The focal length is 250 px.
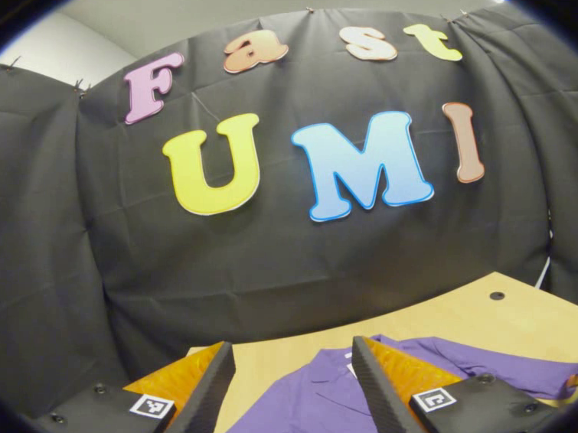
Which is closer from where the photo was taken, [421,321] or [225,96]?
[421,321]

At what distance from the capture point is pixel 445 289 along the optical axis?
725 mm

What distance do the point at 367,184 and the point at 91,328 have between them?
49.27 inches

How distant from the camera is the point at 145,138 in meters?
0.796

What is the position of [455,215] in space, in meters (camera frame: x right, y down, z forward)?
(0.562, -0.014, 0.693)

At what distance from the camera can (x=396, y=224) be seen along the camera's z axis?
68.2 centimetres

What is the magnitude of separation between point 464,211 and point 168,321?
46.57 inches

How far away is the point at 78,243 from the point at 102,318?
15.70 inches

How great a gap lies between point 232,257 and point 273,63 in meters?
0.801

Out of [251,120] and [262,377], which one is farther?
[251,120]

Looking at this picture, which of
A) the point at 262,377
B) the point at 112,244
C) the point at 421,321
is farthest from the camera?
the point at 112,244

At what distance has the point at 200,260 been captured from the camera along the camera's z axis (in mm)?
757

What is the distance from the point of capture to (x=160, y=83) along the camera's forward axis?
0.805 meters

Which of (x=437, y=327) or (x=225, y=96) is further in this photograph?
(x=225, y=96)

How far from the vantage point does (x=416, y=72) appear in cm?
66.7

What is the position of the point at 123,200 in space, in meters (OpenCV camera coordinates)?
(-0.647, -0.085, 0.804)

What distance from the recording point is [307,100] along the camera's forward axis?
0.724 metres

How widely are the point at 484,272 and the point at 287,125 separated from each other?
963 mm

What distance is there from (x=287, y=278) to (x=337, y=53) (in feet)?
3.035

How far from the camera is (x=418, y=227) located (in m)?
0.686

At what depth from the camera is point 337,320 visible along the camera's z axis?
70.6 cm

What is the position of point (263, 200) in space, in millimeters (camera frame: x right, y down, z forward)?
(-76, -54, 732)

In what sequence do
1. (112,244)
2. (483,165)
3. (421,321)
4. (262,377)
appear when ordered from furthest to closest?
(112,244)
(483,165)
(421,321)
(262,377)
